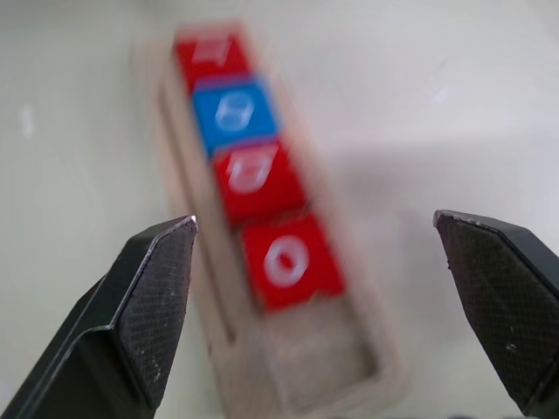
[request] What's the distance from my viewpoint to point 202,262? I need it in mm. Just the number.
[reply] 121
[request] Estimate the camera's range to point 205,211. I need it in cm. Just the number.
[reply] 12.7
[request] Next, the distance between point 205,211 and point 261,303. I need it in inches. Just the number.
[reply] 1.5
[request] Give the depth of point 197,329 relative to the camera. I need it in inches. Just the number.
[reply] 4.5
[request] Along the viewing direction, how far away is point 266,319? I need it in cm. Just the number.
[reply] 11.6
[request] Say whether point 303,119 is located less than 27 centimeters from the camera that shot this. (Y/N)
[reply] Y.
